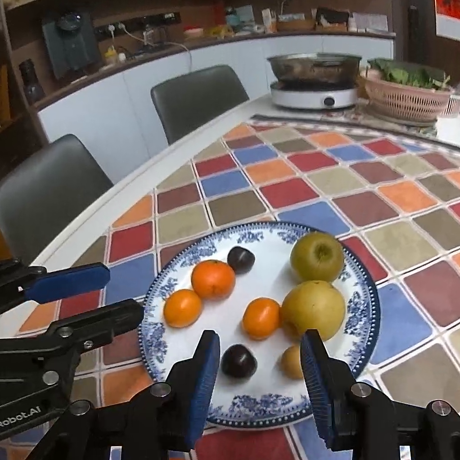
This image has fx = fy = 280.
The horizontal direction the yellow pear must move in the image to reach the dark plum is left.
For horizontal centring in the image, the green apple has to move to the left.
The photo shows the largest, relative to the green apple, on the left.
